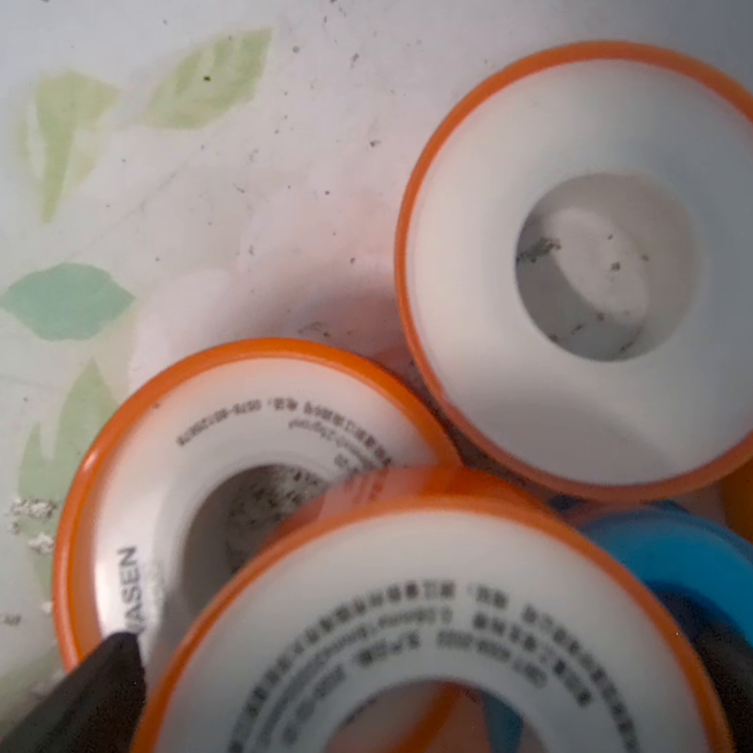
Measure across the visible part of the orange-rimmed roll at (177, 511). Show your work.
Real span ~ 6.2 cm
Opposite edges: (54, 599), (380, 368)
Span in the image = sqrt((380 - 54)**2 + (599 - 368)**2) = 400 px
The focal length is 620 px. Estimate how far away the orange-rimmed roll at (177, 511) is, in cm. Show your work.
Depth = focal length * real span / span in the image = 620 * 6.2 / 400 = 9.6 cm
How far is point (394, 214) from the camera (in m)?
0.13
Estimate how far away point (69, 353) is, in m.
0.13
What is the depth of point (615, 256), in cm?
13.0
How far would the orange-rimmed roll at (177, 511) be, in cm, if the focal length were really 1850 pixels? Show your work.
Depth = focal length * real span / span in the image = 1850 * 6.2 / 400 = 28.7 cm
